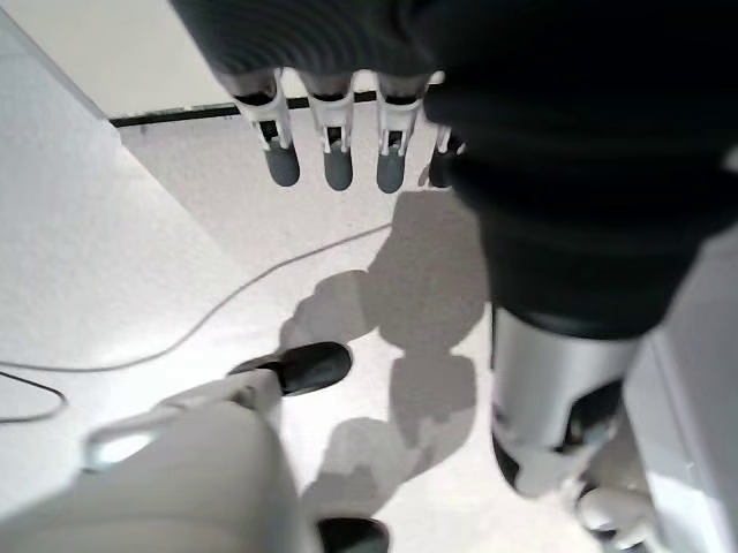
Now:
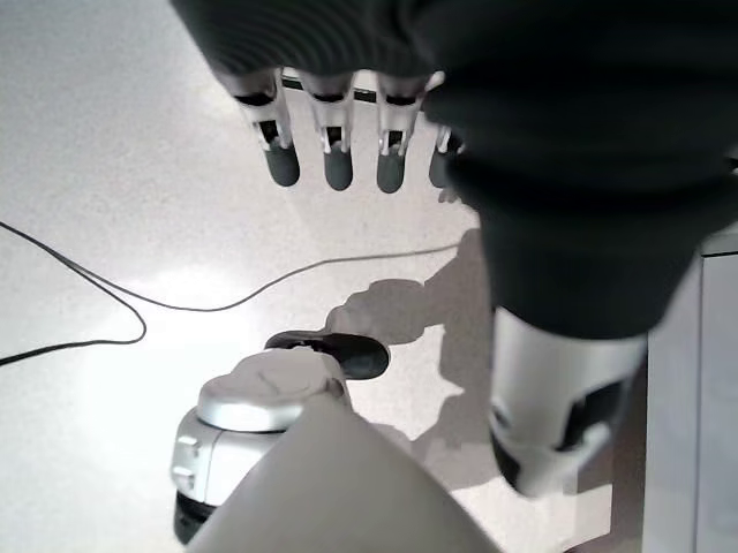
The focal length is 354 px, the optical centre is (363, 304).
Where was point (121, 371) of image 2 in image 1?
[52, 454]
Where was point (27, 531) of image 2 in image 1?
out of view
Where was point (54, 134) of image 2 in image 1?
out of view
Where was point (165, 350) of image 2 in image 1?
[93, 418]
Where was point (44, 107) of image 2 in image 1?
out of view
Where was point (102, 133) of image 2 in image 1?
out of view
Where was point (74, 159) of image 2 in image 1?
out of view
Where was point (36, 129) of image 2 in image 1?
out of view
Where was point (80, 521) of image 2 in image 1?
out of view
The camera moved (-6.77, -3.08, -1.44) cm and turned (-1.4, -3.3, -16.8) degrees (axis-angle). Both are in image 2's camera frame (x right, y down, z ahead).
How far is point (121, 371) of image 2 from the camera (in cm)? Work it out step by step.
Same point in image 1: (52, 454)
Lens distortion: small
With the camera's turn undone = (52, 454) rotated by (1.4, 3.3, 16.8) degrees = (62, 349)
Shift in x = 62 - 121 = -59 px
Pixels from centre = 62 - 363 = -301 px
Depth = (focal length * move right - pixels from centre * move ahead) / shift = (354 * (-6.77) - (-301) * (-1.44)) / (-59) = (-2396.58 - 433.44) / (-59) = -2830.02 / (-59) = 48.0 cm
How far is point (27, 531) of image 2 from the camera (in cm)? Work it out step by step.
Same point in image 1: out of view, so can't triangulate
Depth: about 48.0 cm
